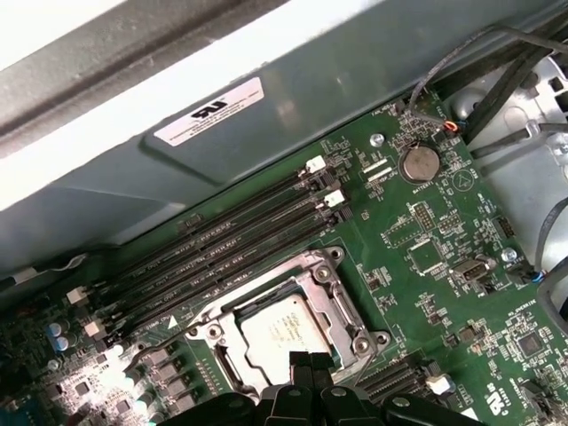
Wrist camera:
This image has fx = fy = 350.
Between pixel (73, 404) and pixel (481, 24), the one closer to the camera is pixel (481, 24).
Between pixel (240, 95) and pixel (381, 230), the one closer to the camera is pixel (240, 95).
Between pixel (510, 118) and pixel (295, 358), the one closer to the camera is pixel (295, 358).
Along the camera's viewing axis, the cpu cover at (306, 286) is 19.5 centimeters out.
